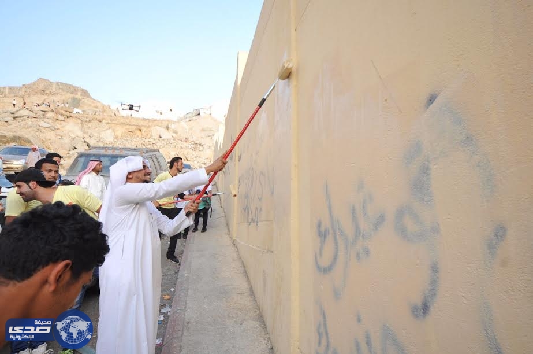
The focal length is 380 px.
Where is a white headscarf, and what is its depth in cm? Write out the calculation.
Position in the image: (117, 182)
Edge pixels: (102, 230), (131, 156)
Span in pixels = sqrt((131 - 102)^2 + (230 - 156)^2) = 79 px
True span: about 62.8 cm
Depth = focal length * true span / span in pixels = 380 * 62.8 / 79 = 302.1 cm
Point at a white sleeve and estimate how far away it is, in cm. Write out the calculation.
Position in the image: (159, 188)
Edge pixels: (115, 198), (206, 176)
Span in pixels = sqrt((206 - 115)^2 + (198 - 176)^2) = 94 px
True span: about 72.5 cm
Depth = focal length * true span / span in pixels = 380 * 72.5 / 94 = 293.1 cm
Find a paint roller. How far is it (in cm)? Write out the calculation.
Position in the image: (282, 77)
Edge pixels: (187, 215), (291, 60)
Span in pixels = sqrt((291 - 187)^2 + (215 - 60)^2) = 187 px
True span: about 150.8 cm
Depth = focal length * true span / span in pixels = 380 * 150.8 / 187 = 306.4 cm
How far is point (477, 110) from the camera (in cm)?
146.8
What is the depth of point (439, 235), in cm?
158.1
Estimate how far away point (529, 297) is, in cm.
134.0
